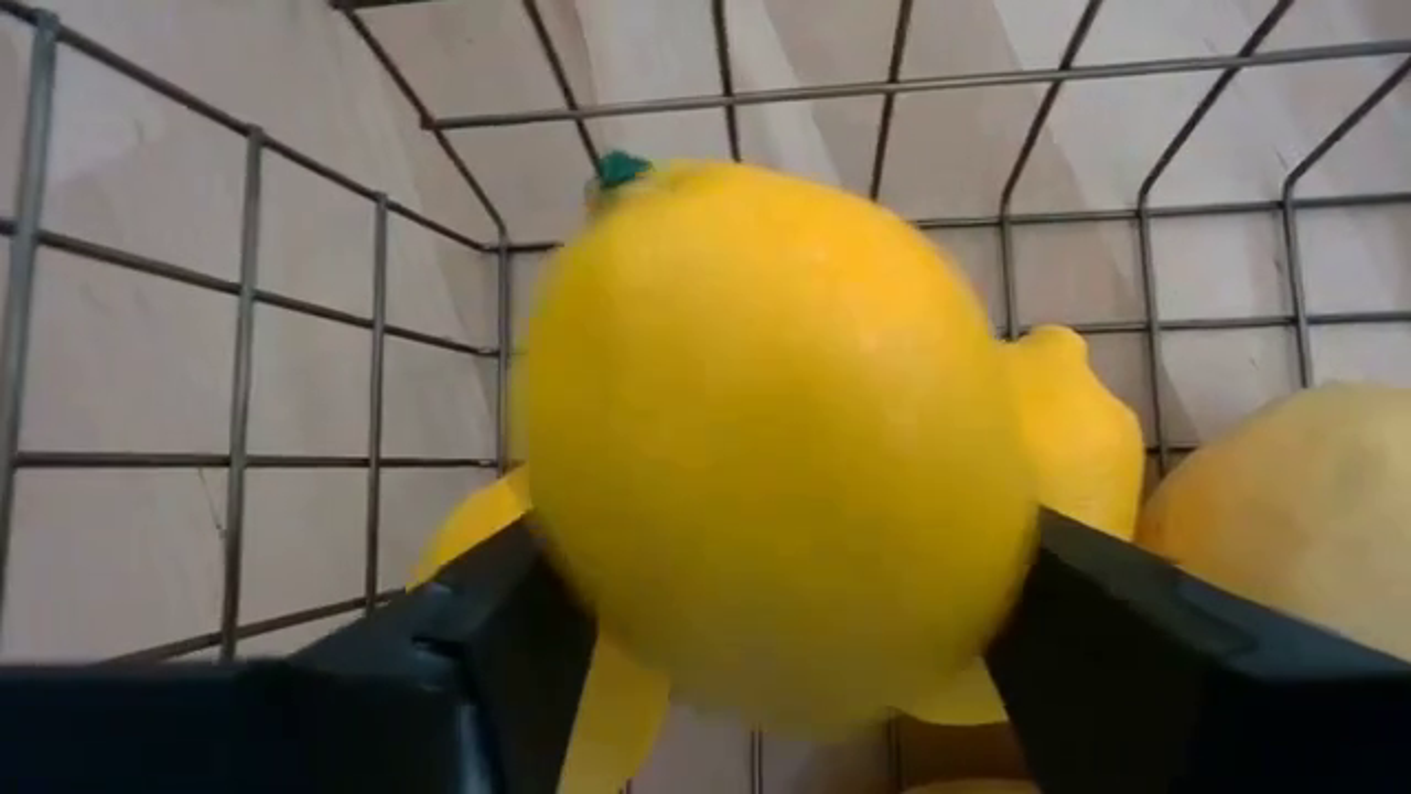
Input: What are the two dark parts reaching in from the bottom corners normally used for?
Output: Gripping objects
Input: how wide the yellow lemon seen at (772, 442) is?
Output: 0.052 meters
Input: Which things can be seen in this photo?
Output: A wire basket, several yellow fruit-like items, a pale surface behind the wires and two dark gripper fingers are in view.
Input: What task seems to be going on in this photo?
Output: A yellow fruit is being picked up from, or put into, a wire basket.
